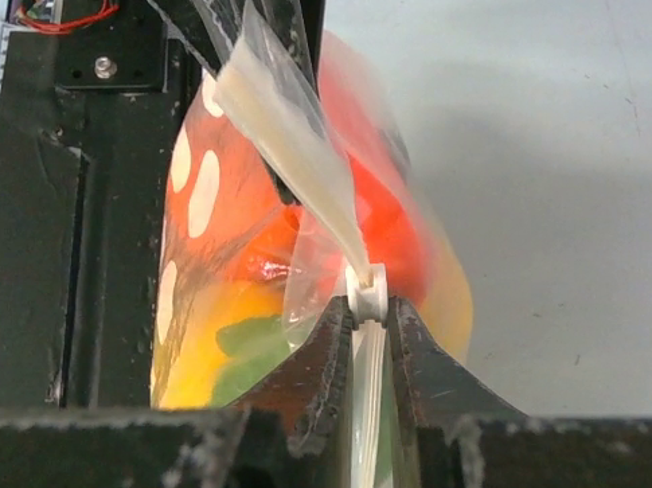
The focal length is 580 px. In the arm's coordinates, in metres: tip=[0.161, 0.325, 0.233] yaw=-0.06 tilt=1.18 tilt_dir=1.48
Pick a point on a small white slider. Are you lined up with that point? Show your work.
Small white slider: at (367, 292)
Spot straight below the gripper: (347, 370)
Error right in the picture ≈ -0.002 m
Error up in the picture ≈ 0.003 m
Picture right, in the arm's axes = (cos(yaw), sin(yaw)) = (cos(-0.06), sin(-0.06)) = (0.998, -0.060)
Picture up, in the arm's axes = (-sin(yaw), cos(yaw)) = (0.060, 0.998)
Move = error right × picture right + error up × picture up = -0.002 × (0.998, -0.060) + 0.003 × (0.060, 0.998) = (-0.002, 0.003) m
Target = tip + move = (0.161, 0.325) + (-0.002, 0.003) = (0.159, 0.328) m
Distance to move = √((-0.002)² + 0.003²) = 0.004 m
Lined up (within 0.02 m)? 0.004 < 0.02, so yes
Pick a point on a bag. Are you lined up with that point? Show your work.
Bag: at (218, 254)
Spot straight below the gripper: (347, 370)
Error right in the picture ≈ -0.049 m
Error up in the picture ≈ 0.024 m
Picture right, in the arm's axes = (cos(yaw), sin(yaw)) = (cos(-0.06), sin(-0.06)) = (0.998, -0.060)
Picture up, in the arm's axes = (-sin(yaw), cos(yaw)) = (0.060, 0.998)
Move = error right × picture right + error up × picture up = -0.049 × (0.998, -0.060) + 0.024 × (0.060, 0.998) = (-0.047, 0.027) m
Target = tip + move = (0.161, 0.325) + (-0.047, 0.027) = (0.114, 0.352) m
Distance to move = √((-0.047)² + 0.027²) = 0.054 m
Lined up (within 0.02 m)? 0.054 ≥ 0.02, so no
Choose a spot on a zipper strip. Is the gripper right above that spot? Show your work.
Zipper strip: at (291, 139)
Spot straight below the gripper: (347, 370)
Error right in the picture ≈ -0.020 m
Error up in the picture ≈ 0.026 m
Picture right, in the arm's axes = (cos(yaw), sin(yaw)) = (cos(-0.06), sin(-0.06)) = (0.998, -0.060)
Picture up, in the arm's axes = (-sin(yaw), cos(yaw)) = (0.060, 0.998)
Move = error right × picture right + error up × picture up = -0.020 × (0.998, -0.060) + 0.026 × (0.060, 0.998) = (-0.018, 0.027) m
Target = tip + move = (0.161, 0.325) + (-0.018, 0.027) = (0.143, 0.352) m
Distance to move = √((-0.018)² + 0.027²) = 0.032 m
Lined up (within 0.02 m)? 0.032 ≥ 0.02, so no
